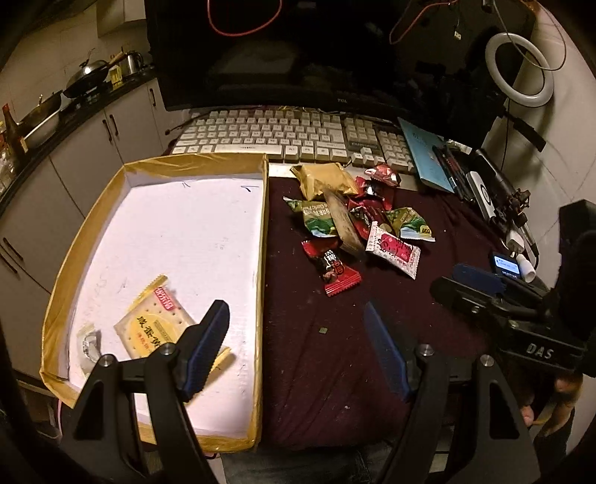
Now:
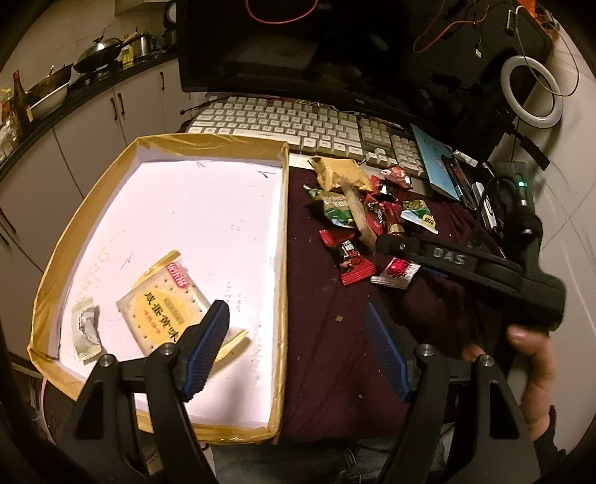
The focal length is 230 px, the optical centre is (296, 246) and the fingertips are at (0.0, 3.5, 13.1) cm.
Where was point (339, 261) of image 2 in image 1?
[322, 271]
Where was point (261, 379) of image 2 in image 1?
[247, 392]
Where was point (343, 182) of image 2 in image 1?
[325, 189]
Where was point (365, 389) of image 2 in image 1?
[353, 397]
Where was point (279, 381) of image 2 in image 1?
[255, 395]
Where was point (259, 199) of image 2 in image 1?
[242, 214]
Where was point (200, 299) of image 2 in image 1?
[186, 319]
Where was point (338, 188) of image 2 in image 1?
[320, 195]
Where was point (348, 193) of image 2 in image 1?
[330, 200]
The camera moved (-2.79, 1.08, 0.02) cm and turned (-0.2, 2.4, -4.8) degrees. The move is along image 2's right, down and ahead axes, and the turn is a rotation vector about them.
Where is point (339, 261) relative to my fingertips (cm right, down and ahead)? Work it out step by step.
In image 1: (322, 271)
Lens distortion: small
With the camera's turn undone = (322, 271) rotated by (0.2, -2.4, 4.8) degrees = (310, 272)
Shift in x = 310 - 339 = -29 px
Pixels from centre = 310 - 296 = 14 px
Depth = (focal length * move right - pixels from centre * move ahead) / shift = (230 * (-2.79) - 14 * 0.02) / (-29) = (-641.7 - 0.28) / (-29) = -641.98 / (-29) = 22.1 cm
Right of the camera ≈ 4.3 cm
Down from the camera ≈ 1.5 cm
Offset = (right, down, depth) - fingertips = (4.3, 1.5, 22.1) - (0.0, 3.5, 13.1) = (4.3, -2.0, 9.0) cm
Would the fingertips close on that exact spot? no
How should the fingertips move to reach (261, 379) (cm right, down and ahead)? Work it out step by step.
In image 1: (247, 392)
Lens distortion: too large to triangulate
Depth ≈ 14.8 cm
Right of the camera ≈ -2.5 cm
Down from the camera ≈ 9.9 cm
Offset = (right, down, depth) - fingertips = (-2.5, 9.9, 14.8) - (0.0, 3.5, 13.1) = (-2.5, 6.4, 1.7) cm
Would the fingertips close on that exact spot? no
